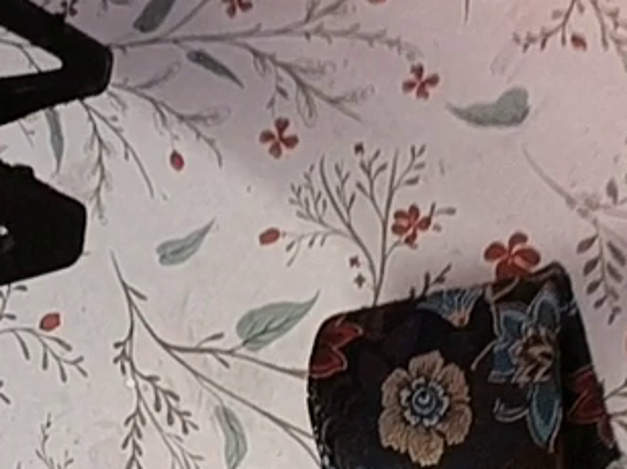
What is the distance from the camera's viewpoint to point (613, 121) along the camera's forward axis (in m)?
0.215

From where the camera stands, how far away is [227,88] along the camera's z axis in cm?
26.1

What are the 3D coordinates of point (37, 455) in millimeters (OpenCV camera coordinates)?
(-111, 93, 261)

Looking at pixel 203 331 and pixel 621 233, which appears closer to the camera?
pixel 621 233

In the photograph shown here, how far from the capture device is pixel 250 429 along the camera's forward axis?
0.236 m

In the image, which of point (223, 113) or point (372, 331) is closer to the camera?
point (372, 331)

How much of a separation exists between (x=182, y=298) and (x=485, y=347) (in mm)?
126

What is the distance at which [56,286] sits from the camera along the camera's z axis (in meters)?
0.272

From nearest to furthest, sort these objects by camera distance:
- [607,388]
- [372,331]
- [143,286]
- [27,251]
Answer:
[27,251] < [372,331] < [607,388] < [143,286]

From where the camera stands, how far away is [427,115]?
23.5 cm

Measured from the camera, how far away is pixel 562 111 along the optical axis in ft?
0.724

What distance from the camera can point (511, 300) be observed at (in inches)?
6.66

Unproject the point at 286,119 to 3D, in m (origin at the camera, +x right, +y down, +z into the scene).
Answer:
(-0.009, -0.042, 0.251)

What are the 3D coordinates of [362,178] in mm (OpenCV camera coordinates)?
(17, -19, 239)

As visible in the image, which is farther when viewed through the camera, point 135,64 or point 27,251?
point 135,64

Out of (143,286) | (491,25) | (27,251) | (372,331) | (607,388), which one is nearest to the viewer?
(27,251)

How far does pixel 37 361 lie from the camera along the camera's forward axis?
268mm

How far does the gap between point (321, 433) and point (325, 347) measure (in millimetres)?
23

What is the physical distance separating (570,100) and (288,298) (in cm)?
11.7

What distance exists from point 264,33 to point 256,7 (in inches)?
0.51

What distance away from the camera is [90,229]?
0.270 metres

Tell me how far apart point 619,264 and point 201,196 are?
5.89 inches
